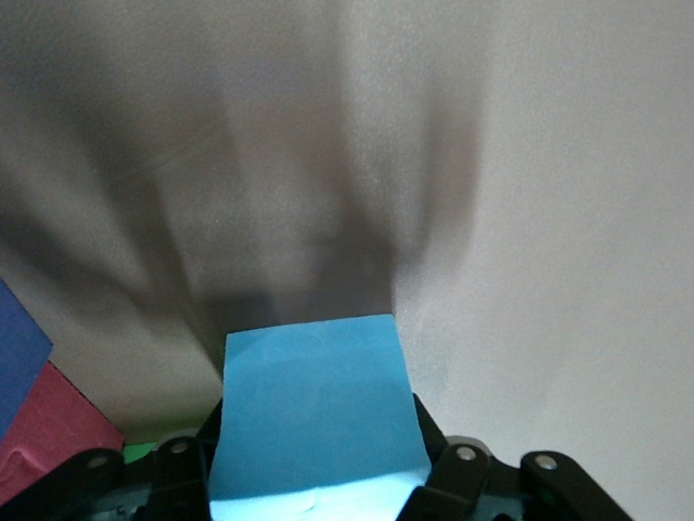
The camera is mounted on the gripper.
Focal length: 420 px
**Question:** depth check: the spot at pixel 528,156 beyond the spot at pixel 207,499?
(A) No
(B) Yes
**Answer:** B

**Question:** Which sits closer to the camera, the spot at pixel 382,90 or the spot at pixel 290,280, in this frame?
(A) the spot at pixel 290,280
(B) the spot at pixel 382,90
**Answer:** B

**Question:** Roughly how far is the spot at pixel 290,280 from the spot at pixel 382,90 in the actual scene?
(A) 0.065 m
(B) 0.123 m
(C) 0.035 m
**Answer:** A

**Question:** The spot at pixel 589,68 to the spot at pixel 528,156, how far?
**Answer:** 0.026 m.

